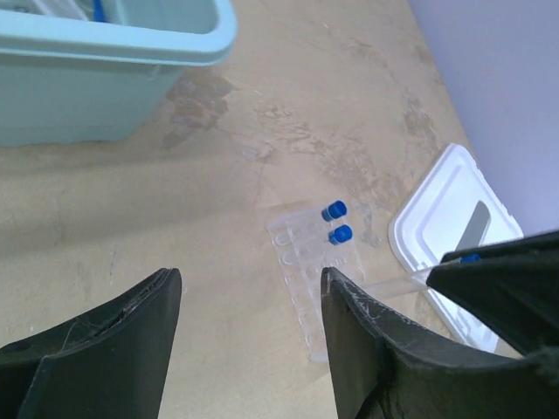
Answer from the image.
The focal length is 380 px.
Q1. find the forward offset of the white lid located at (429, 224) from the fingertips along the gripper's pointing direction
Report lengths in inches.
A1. Around 9.3 in forward.

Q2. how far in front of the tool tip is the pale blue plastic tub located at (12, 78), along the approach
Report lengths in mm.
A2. Around 85 mm to go.

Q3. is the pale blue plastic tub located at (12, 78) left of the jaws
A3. yep

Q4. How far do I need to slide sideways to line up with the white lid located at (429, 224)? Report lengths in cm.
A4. Maybe 21.6 cm right.

